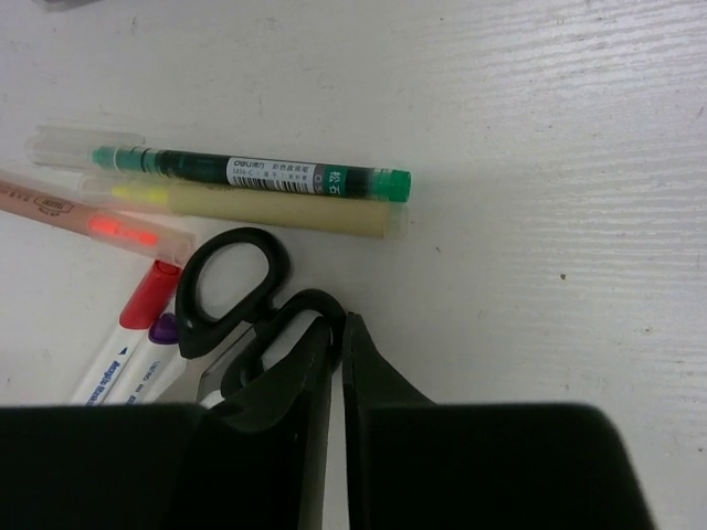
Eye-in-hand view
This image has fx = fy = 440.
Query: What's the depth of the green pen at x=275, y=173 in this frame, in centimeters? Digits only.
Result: 13.6
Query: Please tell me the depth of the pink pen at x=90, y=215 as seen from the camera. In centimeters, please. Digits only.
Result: 16.1
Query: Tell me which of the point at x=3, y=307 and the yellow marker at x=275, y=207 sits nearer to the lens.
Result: yellow marker at x=275, y=207
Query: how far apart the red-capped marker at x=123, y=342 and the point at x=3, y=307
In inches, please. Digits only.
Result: 2.8
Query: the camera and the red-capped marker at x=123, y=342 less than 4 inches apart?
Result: no
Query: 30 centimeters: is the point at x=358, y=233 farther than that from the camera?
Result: no
